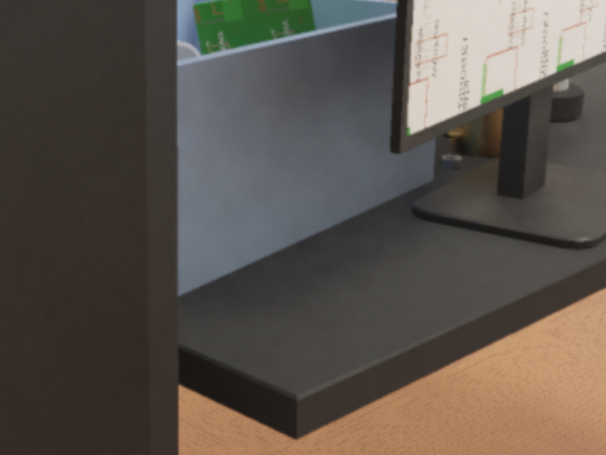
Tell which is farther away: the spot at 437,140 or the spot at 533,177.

The spot at 437,140

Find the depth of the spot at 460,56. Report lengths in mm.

Approx. 904 mm

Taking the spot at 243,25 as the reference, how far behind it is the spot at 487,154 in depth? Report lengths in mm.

Approx. 252 mm

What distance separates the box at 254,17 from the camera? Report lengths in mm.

Approx. 1026 mm

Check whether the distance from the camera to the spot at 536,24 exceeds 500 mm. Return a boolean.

True

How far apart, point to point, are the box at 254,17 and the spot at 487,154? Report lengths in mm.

Approx. 360 mm

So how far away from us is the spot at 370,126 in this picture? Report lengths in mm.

Approx. 1071 mm

